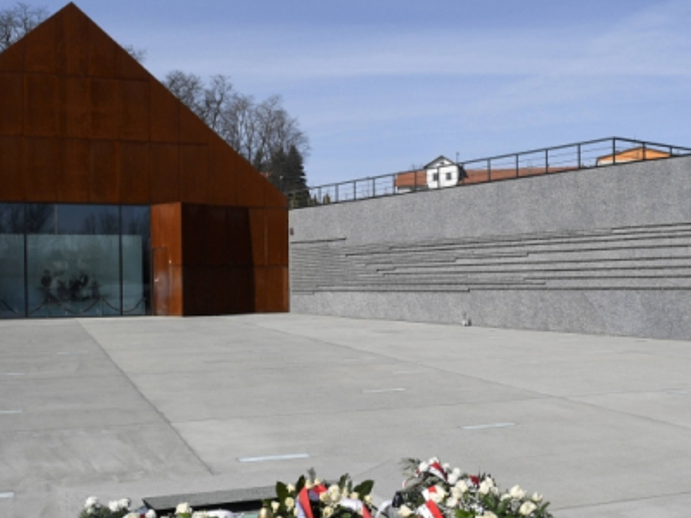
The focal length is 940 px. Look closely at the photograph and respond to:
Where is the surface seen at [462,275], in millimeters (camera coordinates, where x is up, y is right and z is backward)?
(-511, 3621, -28918)

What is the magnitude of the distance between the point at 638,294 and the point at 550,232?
370 cm

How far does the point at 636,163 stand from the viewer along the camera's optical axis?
2272cm

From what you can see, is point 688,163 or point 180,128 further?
point 180,128

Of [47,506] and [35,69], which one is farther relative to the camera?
[35,69]

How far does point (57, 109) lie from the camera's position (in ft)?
112

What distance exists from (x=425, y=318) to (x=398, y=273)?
2241 mm

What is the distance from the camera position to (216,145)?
36.3 m

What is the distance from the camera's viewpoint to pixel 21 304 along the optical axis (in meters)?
33.8

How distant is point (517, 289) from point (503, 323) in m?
1.15

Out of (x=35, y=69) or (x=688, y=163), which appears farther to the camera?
(x=35, y=69)

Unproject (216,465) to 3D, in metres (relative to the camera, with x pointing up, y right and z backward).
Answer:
(-1.77, -1.10, -8.07)

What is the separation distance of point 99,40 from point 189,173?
5.59 meters

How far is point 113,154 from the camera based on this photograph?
3473cm

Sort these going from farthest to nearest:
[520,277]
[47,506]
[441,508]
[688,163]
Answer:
[520,277], [688,163], [47,506], [441,508]

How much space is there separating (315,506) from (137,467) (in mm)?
3770

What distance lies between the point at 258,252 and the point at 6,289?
921 cm

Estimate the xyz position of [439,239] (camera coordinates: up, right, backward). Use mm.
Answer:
(635, 3032, -30050)

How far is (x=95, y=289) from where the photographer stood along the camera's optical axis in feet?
113

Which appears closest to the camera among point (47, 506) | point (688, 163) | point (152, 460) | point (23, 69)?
point (47, 506)

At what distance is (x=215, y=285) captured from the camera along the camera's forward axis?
35.8 metres

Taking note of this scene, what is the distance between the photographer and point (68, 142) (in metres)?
34.3

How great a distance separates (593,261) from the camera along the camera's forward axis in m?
23.8
